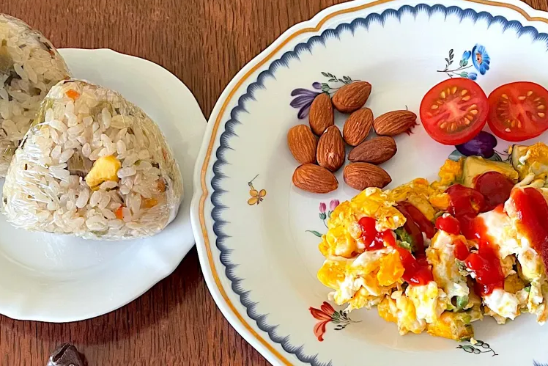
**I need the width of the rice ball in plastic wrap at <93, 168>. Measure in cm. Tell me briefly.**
It's about 7.6 centimeters across.

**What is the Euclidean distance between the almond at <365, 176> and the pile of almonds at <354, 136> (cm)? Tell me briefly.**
Roughly 2.6 centimeters.

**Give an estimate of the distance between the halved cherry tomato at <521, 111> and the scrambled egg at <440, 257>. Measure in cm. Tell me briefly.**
Estimated: 9.5 centimeters.

